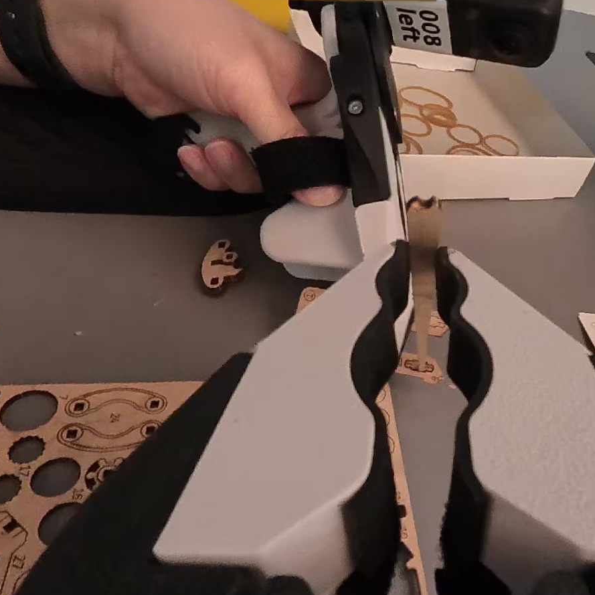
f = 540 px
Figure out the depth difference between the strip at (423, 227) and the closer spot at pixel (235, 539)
6.2 cm
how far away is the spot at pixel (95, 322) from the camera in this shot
24.4 cm
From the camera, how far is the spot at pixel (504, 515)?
6.4 cm
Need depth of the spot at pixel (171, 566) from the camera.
6.9 cm
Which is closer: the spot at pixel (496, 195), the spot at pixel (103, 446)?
the spot at pixel (103, 446)
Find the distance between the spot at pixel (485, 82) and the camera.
44.1 cm
